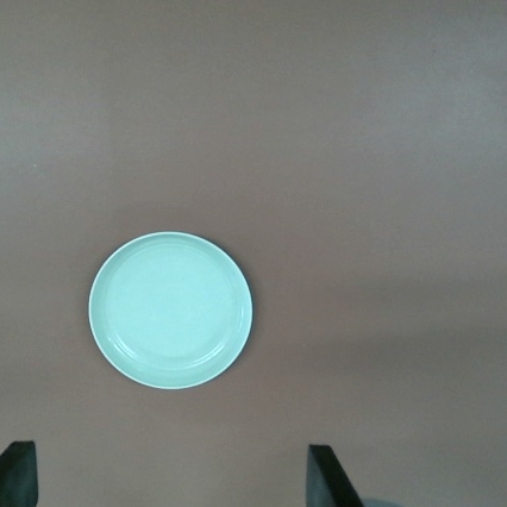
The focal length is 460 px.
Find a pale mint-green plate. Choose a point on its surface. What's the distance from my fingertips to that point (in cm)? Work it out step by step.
Where the fingertips would meet: at (176, 455), depth ≈ 16.4 cm
Pale mint-green plate: at (170, 296), depth ≈ 57.7 cm
Ahead = object depth - fingertip depth = 57.7 - 16.4 = 41.3 cm
Right of the fingertips ≈ -3.4 cm
Down from the fingertips ≈ -4.8 cm
Distance = √(ahead² + right² + down²) = √(41.3² + (-3.4)² + (-4.8)²) = 41.7 cm
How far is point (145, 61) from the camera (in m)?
0.523
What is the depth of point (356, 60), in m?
0.521
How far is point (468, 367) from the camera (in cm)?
59.5
